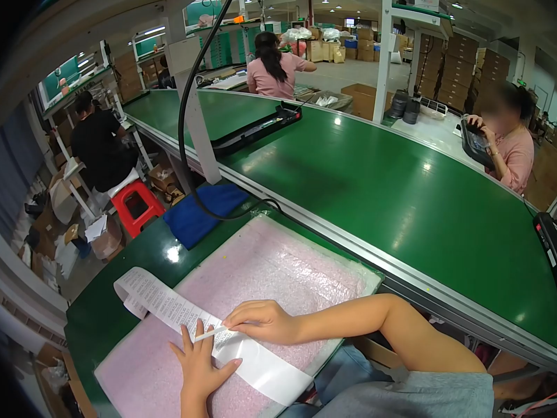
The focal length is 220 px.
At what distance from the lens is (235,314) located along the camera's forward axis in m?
0.278

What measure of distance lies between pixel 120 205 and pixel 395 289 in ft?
6.213

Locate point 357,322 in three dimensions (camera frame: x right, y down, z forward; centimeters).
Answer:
(12.9, 19.2, 30.7)

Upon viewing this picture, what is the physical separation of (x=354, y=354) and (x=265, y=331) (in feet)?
1.245

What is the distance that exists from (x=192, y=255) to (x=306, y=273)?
28.5cm

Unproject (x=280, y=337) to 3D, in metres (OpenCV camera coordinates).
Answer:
(-0.001, 0.193, 0.284)

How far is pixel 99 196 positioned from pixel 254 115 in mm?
2264

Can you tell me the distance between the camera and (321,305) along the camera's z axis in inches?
14.86

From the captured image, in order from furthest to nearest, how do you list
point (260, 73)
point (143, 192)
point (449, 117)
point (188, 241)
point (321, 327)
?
1. point (143, 192)
2. point (260, 73)
3. point (449, 117)
4. point (188, 241)
5. point (321, 327)

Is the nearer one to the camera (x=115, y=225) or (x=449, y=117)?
(x=449, y=117)

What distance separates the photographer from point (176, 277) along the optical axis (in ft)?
1.507

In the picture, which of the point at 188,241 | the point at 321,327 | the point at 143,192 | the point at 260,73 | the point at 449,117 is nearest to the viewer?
the point at 321,327

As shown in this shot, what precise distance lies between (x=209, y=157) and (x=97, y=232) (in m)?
1.565

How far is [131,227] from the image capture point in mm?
1561

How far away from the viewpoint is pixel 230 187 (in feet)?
2.110

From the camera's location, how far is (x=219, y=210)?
0.565 metres

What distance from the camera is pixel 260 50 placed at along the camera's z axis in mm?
1299

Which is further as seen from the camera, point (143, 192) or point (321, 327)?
point (143, 192)

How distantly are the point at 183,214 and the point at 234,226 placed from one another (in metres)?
0.176

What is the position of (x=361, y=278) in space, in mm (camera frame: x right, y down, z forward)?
(169, 143, 402)

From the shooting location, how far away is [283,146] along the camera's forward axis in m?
0.845

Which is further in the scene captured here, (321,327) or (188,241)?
(188,241)

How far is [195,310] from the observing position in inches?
15.57
